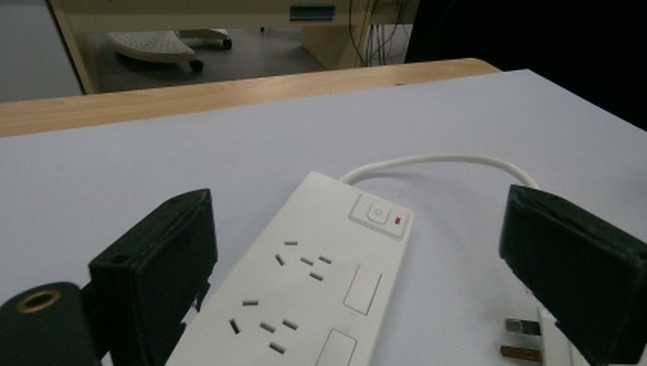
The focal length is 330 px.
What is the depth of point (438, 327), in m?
0.20
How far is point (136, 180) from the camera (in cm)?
25.3
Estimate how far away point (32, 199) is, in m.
0.23
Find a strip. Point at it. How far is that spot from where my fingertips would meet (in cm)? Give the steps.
Where the fingertips would meet: at (352, 205), depth ≈ 11.4 cm
Strip: at (305, 298), depth ≈ 17.7 cm
Forward = object depth − fingertip depth = 17.7 − 11.4 = 6.3 cm
Right of the fingertips ≈ -1.9 cm
Down from the fingertips ≈ 5.4 cm
Total distance = √(forward² + right² + down²) = √(6.3² + (-1.9)² + 5.4²) = 8.5 cm
